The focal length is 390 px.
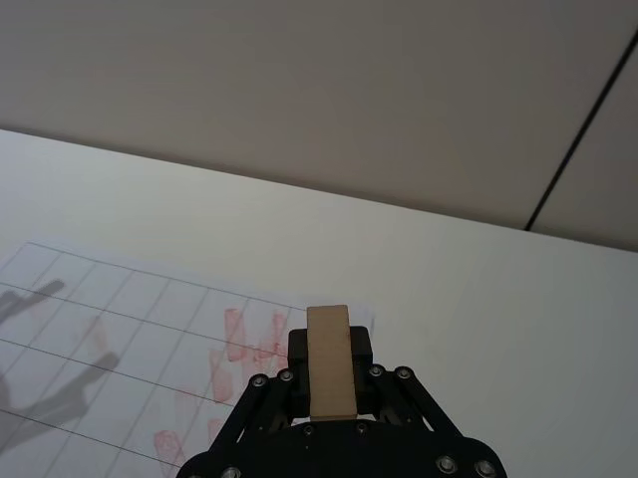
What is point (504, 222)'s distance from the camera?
33.3 centimetres

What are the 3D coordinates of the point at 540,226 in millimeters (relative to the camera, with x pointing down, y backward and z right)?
(-11, -325, 185)

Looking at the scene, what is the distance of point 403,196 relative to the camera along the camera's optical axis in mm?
347

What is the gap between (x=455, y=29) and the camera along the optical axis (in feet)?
0.80

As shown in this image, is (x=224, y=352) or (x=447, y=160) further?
(x=447, y=160)

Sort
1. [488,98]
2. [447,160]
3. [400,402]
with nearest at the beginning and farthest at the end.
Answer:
[400,402] → [488,98] → [447,160]

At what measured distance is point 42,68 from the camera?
0.36 metres

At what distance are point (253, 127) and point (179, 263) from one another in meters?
0.13

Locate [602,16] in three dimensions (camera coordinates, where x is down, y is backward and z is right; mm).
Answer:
(-124, -216, 158)

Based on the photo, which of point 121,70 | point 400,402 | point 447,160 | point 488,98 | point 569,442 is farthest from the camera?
point 121,70

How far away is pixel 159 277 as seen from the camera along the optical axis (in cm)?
29.9

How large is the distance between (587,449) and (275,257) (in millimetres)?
234

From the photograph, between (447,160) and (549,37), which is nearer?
(549,37)

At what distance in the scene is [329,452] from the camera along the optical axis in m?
0.11

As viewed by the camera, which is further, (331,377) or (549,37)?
(549,37)

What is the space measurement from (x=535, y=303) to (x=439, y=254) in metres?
0.08

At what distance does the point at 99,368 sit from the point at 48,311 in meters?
0.07

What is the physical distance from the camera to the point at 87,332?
274mm

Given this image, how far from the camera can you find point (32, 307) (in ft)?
0.94

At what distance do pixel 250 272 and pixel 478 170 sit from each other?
7.68 inches

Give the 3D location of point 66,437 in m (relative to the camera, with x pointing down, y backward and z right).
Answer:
(0.120, -0.235, -0.152)

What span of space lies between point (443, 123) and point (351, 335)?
0.636 ft

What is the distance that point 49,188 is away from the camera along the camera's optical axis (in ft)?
1.16
